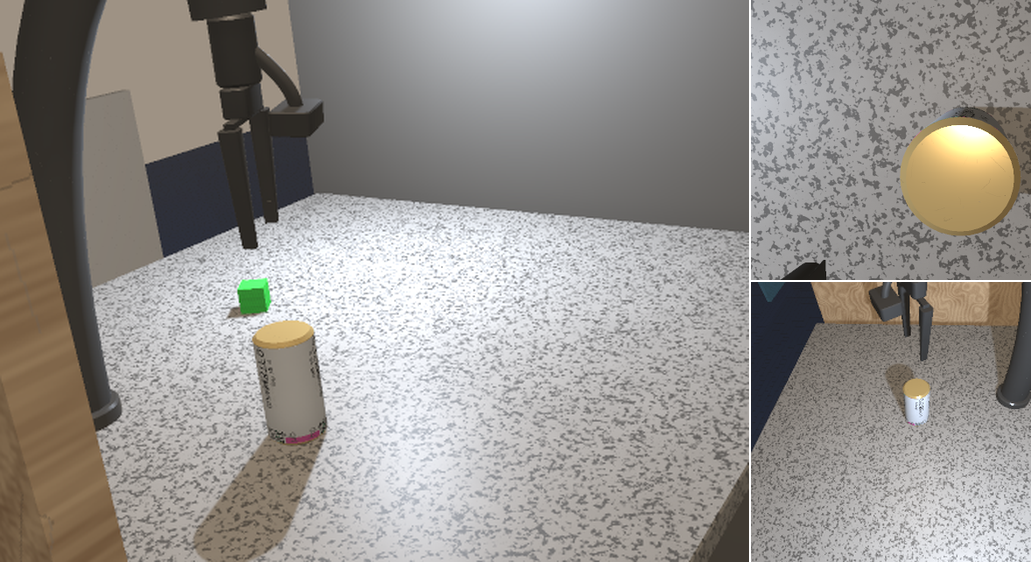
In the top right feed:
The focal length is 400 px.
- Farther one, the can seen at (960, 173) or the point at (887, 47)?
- The farther one is the point at (887, 47).
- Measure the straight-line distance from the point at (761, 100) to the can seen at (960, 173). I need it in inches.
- I get 8.4 inches.
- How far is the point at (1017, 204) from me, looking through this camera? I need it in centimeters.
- Approximately 32.8 centimeters.
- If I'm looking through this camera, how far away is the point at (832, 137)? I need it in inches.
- The depth is 14.0 inches.
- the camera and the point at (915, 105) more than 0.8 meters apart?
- no
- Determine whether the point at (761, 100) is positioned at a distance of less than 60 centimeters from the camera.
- yes
